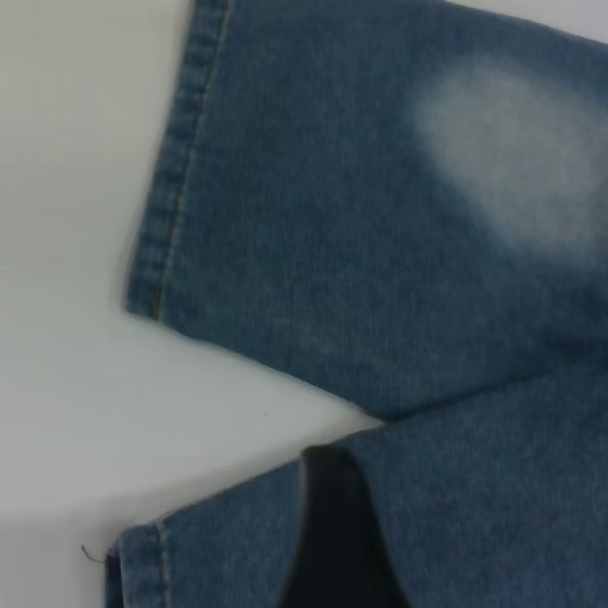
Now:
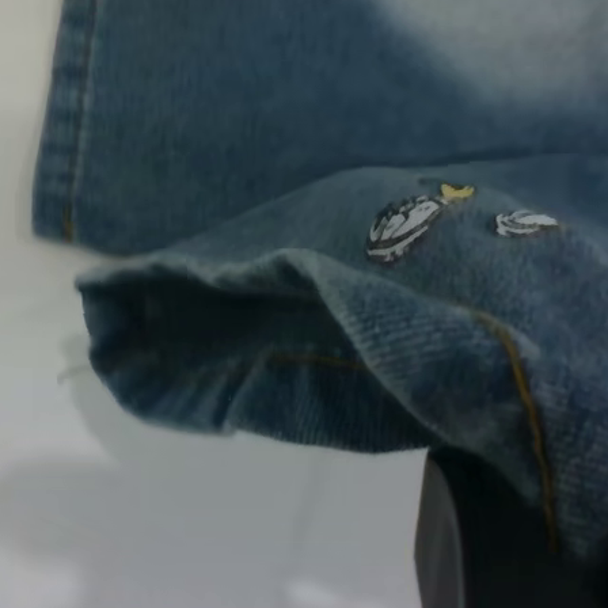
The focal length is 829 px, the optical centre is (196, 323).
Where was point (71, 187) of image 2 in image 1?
[162, 275]
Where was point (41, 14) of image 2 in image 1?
[152, 126]
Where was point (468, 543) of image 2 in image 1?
on the gripper
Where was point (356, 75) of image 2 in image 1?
[408, 213]
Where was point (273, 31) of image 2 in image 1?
[343, 168]
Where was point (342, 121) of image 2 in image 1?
[394, 250]
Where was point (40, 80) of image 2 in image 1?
[145, 181]
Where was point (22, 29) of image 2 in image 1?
[135, 136]
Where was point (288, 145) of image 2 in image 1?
[347, 264]
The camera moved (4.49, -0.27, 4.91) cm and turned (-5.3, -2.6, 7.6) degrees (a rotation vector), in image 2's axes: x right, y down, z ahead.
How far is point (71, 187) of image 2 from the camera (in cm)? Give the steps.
In image 1: (162, 275)
Lens distortion: small
Corrected for the turn = (162, 275) rotated by (5.3, 2.6, -7.6) degrees = (188, 200)
Shift in x = 188 - 71 = 117 px
Pixels from centre = 188 - 196 = -8 px
Depth = (focal length × move right - pixels from centre × move ahead) / shift = (829 × 4.49 - (-8) × 4.91) / 117 = (3722.21 - (-39.28)) / 117 = 3761.49 / 117 = 32.1 cm
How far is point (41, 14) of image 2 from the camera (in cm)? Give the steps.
In image 1: (152, 126)
Lens distortion: small
Corrected for the turn = (152, 126) rotated by (5.3, 2.6, -7.6) degrees = (157, 49)
Shift in x = 157 - 41 = 116 px
Pixels from centre = 157 - 196 = -39 px
Depth = (focal length × move right - pixels from centre × move ahead) / shift = (829 × 4.49 - (-39) × 4.91) / 116 = (3722.21 - (-191.49)) / 116 = 3913.7 / 116 = 33.7 cm
